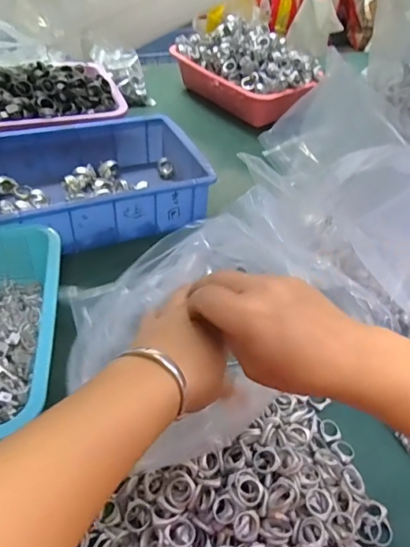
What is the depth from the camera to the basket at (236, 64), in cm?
93.6
